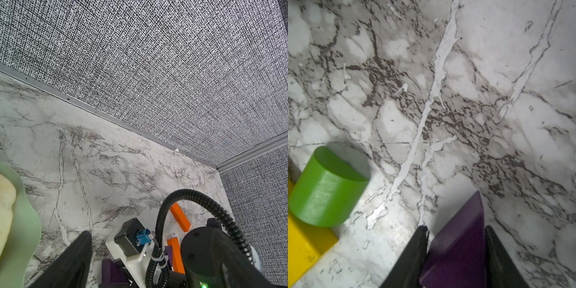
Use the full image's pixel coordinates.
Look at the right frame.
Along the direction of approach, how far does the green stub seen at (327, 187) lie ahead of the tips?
About 0.8 centimeters along the axis.

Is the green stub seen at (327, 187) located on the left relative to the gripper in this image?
Yes

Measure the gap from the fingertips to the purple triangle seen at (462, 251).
About 2.3 centimeters.

